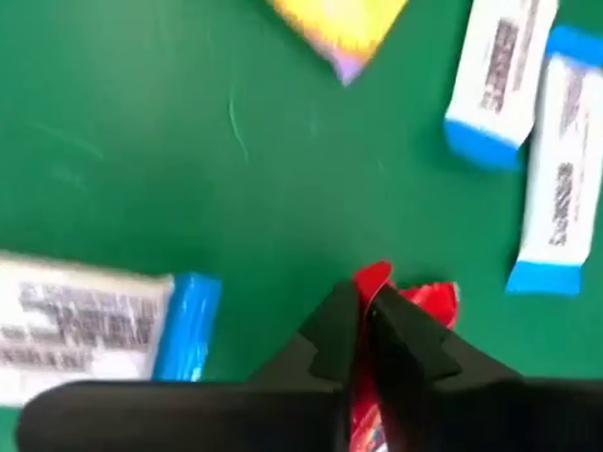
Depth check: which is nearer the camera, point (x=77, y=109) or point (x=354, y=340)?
Point (x=354, y=340)
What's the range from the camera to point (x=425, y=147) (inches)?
5.1 in
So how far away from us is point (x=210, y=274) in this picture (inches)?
4.3 in
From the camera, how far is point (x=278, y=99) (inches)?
4.4 in
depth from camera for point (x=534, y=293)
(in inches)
5.9 in
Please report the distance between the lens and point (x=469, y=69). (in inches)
5.0 in
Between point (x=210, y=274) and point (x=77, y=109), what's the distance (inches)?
2.0 in
